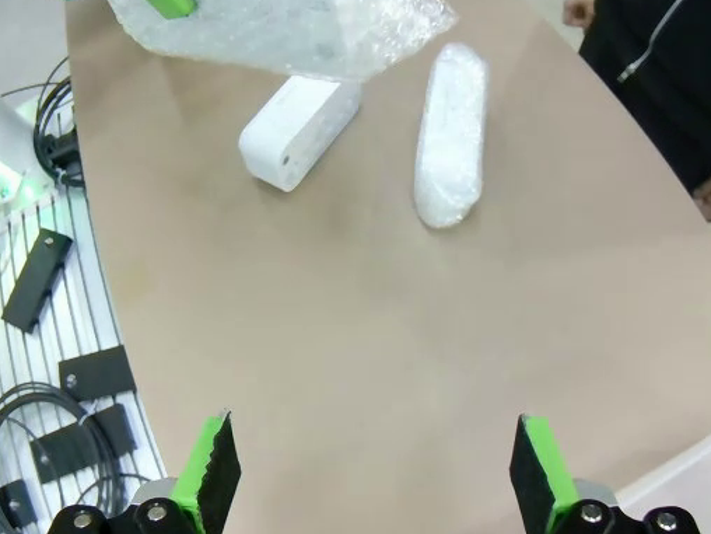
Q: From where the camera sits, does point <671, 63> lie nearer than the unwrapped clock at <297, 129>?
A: no
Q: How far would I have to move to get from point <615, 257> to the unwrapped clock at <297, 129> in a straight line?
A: 32.6 cm
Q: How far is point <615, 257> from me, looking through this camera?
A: 45.3 cm
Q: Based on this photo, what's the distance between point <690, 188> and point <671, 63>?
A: 21.8 cm
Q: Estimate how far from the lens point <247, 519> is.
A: 38.2 cm
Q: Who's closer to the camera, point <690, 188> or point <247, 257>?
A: point <247, 257>
